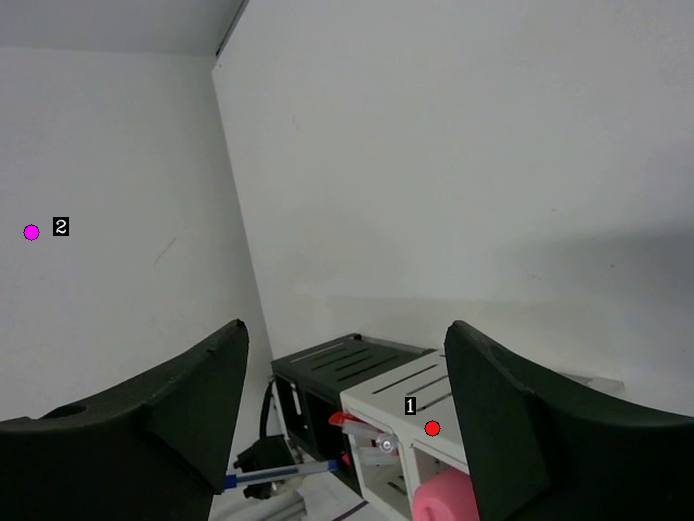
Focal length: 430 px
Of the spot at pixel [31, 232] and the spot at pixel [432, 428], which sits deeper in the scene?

The spot at pixel [31, 232]

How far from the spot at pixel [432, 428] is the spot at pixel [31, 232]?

0.871 metres

